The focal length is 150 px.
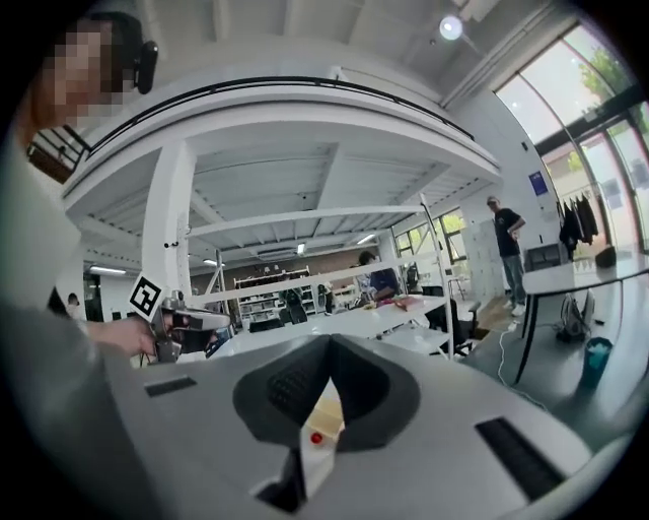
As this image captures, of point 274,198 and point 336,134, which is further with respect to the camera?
point 274,198

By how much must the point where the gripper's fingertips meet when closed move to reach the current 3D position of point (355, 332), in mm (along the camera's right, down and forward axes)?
(176, 444, 869)

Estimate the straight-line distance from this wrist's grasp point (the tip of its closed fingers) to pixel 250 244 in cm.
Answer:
152.8

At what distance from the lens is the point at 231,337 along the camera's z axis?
1207 millimetres

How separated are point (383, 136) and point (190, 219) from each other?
3.213 metres

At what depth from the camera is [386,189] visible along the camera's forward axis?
2.926 meters

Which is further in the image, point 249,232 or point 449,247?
point 449,247

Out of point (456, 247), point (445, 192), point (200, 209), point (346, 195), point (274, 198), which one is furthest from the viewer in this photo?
point (456, 247)

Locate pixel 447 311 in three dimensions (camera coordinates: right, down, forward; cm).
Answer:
(107.9, 47.7, 116.8)

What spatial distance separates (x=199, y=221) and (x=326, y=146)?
8.431ft

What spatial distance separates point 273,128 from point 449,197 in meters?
4.904

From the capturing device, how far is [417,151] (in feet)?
4.906

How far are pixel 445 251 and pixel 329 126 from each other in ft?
17.194

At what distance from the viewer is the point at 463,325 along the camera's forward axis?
142.7 cm

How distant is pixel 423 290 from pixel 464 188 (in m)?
3.828

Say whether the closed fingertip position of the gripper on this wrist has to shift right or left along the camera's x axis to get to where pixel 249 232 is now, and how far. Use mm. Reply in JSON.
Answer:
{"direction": "left", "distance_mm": 604}

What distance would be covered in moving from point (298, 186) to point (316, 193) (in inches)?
16.53

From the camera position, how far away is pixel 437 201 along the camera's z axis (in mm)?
4082

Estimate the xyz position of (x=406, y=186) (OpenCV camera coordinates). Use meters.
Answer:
(1.611, -1.562, 2.890)

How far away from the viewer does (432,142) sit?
1.378 metres

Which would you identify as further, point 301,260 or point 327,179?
point 301,260

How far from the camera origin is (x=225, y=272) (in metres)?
4.482

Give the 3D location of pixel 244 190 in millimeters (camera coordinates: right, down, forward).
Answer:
(-1308, -1055, 2039)

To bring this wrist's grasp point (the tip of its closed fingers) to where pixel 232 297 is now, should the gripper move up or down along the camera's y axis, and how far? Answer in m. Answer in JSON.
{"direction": "down", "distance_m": 0.166}

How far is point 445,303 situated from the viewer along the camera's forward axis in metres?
1.168

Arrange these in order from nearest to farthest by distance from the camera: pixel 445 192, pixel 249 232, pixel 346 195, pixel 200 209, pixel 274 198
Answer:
1. pixel 249 232
2. pixel 200 209
3. pixel 274 198
4. pixel 346 195
5. pixel 445 192

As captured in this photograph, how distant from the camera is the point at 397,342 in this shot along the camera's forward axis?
4.428 ft
